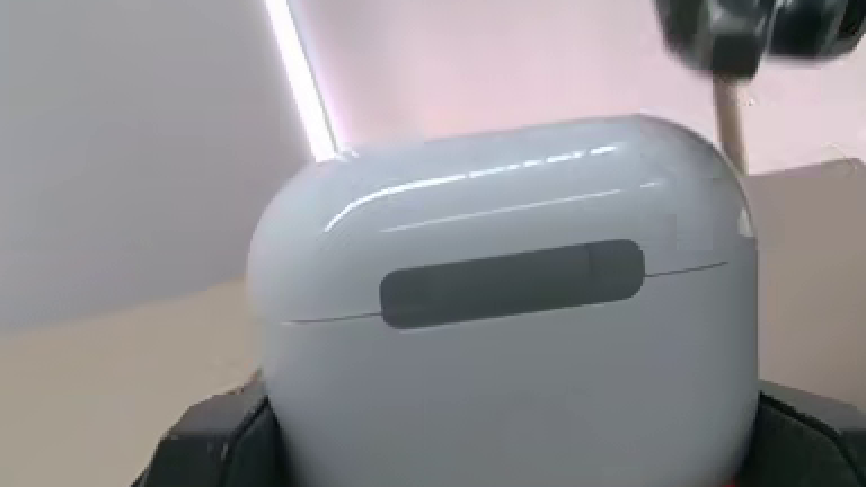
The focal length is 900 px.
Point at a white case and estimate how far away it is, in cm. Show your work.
Position in the image: (476, 397)
Opposite edges: (263, 374), (757, 304)
Apparent size = √((757 - 263)² + (374 - 304)²) = 499 px
Real size ≈ 4.9 cm
Depth = focal length × real size / apparent size = 900 × 4.9 / 499 = 8.8 cm
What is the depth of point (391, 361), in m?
0.084
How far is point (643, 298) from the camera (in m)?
0.084
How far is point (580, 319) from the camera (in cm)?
8.5
